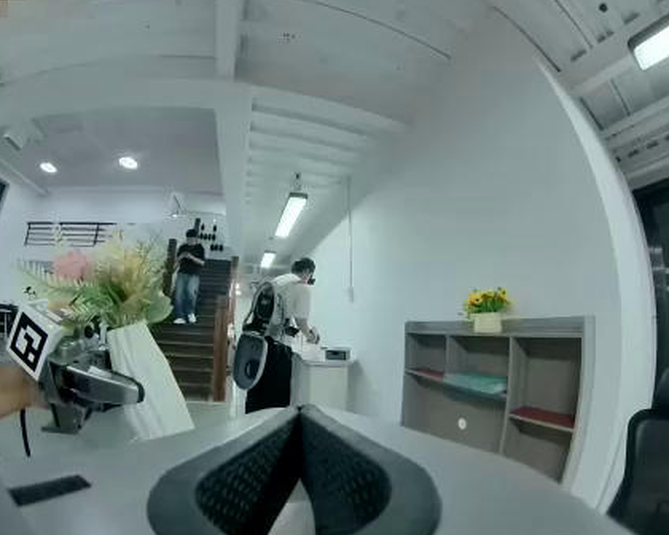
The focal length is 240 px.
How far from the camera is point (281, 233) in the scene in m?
3.253

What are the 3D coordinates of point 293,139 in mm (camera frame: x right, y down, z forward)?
(-331, -1124, 1984)

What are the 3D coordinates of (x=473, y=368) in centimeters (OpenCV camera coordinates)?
(61.6, 42.2, 93.7)

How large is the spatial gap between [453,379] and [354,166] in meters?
2.141

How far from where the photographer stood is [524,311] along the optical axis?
2.549 feet

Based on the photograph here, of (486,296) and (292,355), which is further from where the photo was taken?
(292,355)

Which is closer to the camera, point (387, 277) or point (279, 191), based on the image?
point (387, 277)

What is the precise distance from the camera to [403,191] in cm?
161.3

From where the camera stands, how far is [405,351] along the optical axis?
1224 millimetres

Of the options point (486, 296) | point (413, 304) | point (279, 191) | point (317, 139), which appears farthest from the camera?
point (279, 191)

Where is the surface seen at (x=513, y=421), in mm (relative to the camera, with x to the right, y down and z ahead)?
(634, 503, 646)

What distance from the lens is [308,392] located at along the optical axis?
1582mm

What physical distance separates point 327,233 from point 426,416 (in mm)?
2327

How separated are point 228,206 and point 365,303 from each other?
198.3cm

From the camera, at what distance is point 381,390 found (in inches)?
61.65

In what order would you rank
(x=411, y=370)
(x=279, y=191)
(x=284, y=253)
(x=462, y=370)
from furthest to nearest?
(x=284, y=253)
(x=279, y=191)
(x=411, y=370)
(x=462, y=370)

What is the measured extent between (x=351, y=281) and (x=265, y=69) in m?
1.790

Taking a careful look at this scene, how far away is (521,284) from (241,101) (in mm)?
1764

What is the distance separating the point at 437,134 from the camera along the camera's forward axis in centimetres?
131.9

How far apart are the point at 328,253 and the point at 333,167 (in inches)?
39.10

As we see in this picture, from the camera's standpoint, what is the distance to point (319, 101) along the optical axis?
1.397 meters

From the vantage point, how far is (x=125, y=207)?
3.408 m

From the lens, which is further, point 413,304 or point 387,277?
point 387,277
